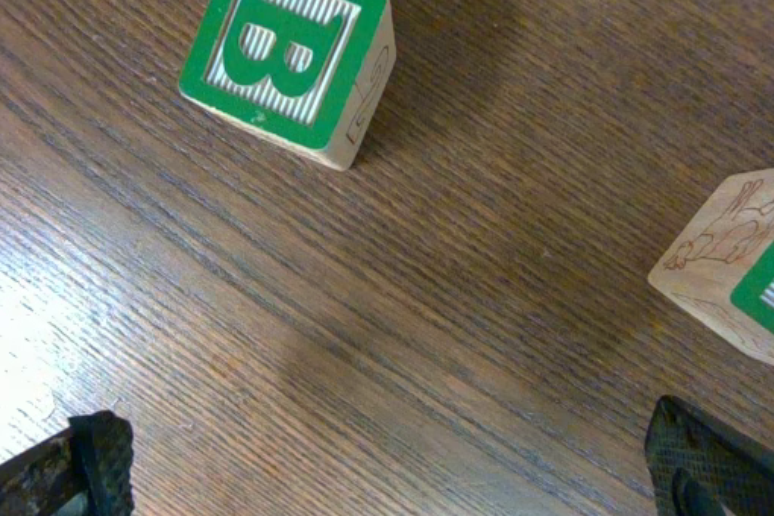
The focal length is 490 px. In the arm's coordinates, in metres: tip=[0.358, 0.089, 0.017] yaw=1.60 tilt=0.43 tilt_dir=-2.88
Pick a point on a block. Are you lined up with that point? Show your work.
Block: pixel (293, 53)
Spot straight below the gripper: (382, 393)
Gap right in the picture ≈ -0.015 m
Gap up in the picture ≈ 0.072 m
Picture right, in the arm's axes = (cos(yaw), sin(yaw)) = (cos(1.60), sin(1.60)) = (-0.029, 1.000)
Picture up, in the arm's axes = (-sin(yaw), cos(yaw)) = (-1.000, -0.029)
Move = gap right × picture right + gap up × picture up = -0.015 × (-0.029, 1.000) + 0.072 × (-1.000, -0.029) = (-0.072, -0.017) m
Goal = tip + move = (0.358, 0.089) + (-0.072, -0.017) = (0.286, 0.072) m
Distance to move = √((-0.072)² + (-0.017)²) = 0.074 m
Lined up (within 0.02 m)? 0.074 ≥ 0.02, so no
